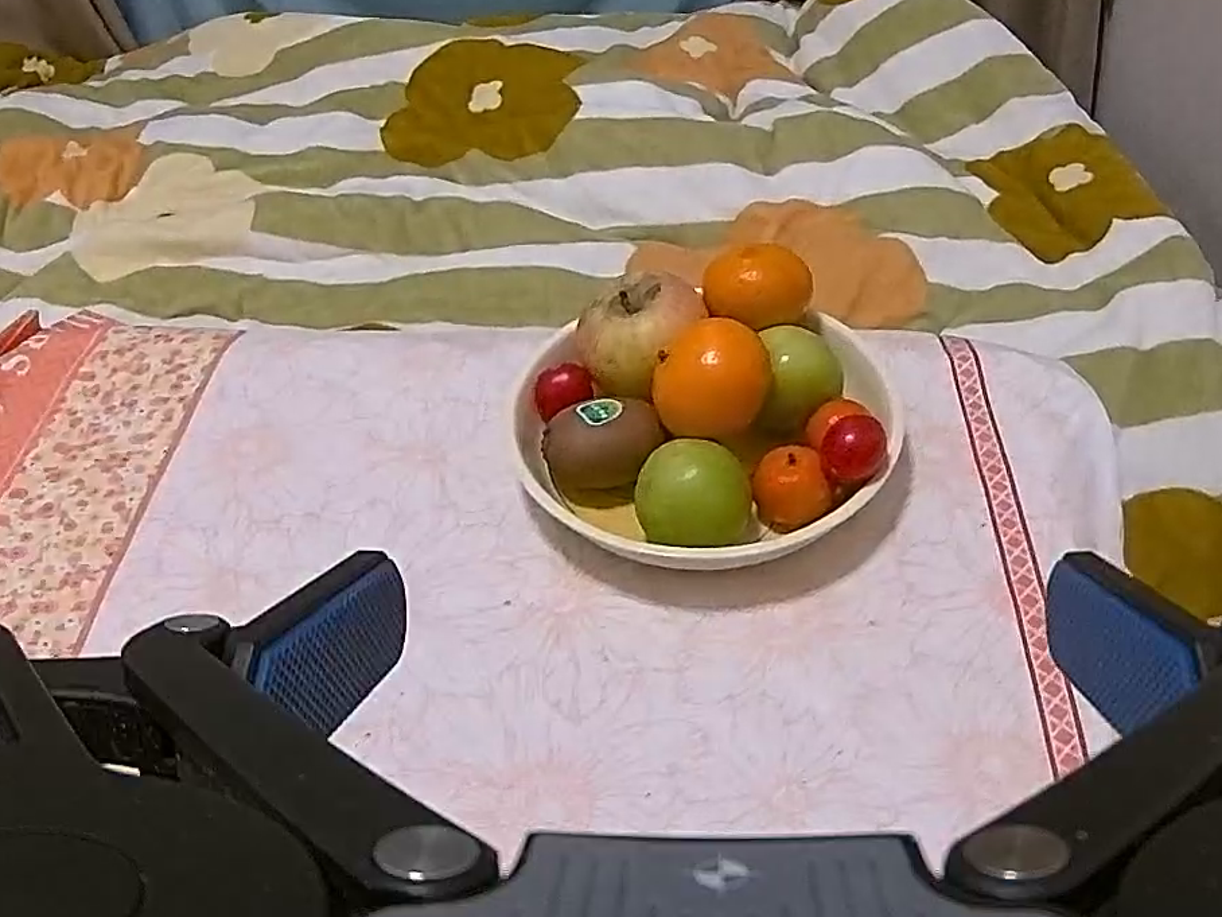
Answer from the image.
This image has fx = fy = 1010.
The breadth of the kiwi near (602, 446) is about six centimetres.
